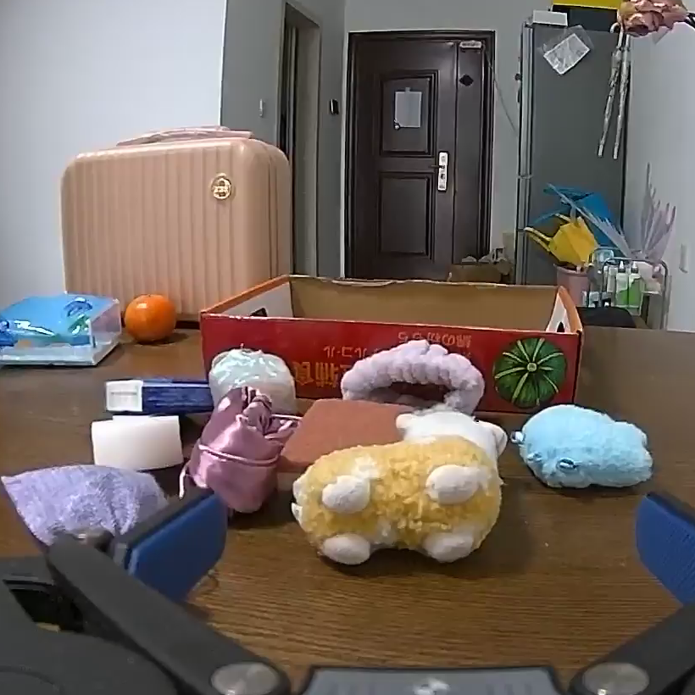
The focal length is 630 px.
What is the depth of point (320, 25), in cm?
407.7
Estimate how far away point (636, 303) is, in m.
2.11
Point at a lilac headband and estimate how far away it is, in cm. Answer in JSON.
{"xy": [415, 380], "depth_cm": 45.0}
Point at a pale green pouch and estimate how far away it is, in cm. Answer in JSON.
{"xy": [252, 375], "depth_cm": 44.1}
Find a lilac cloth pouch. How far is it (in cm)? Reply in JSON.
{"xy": [80, 503], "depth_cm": 25.9}
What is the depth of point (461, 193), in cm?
493.9
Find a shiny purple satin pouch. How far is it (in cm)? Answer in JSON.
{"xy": [241, 452], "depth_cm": 33.1}
